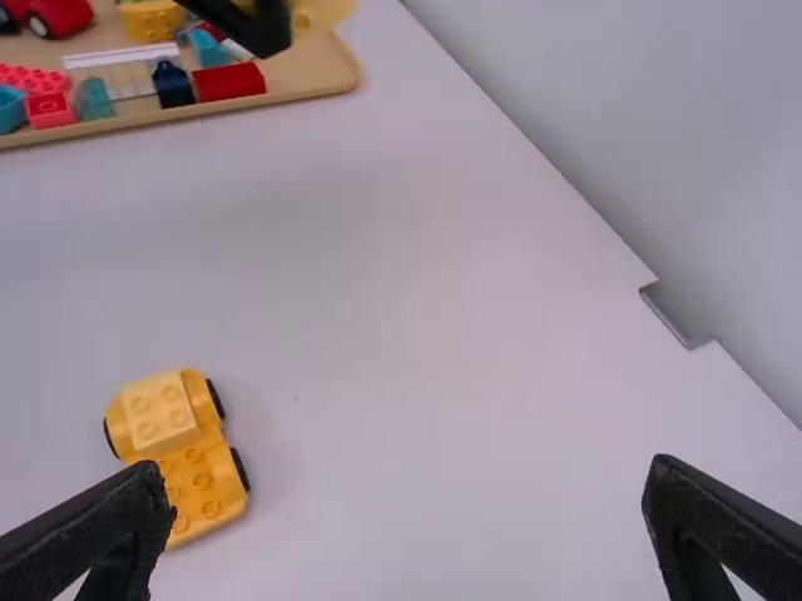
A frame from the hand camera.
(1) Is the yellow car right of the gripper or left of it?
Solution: left
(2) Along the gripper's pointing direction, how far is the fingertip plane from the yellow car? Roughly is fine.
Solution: 13 centimeters
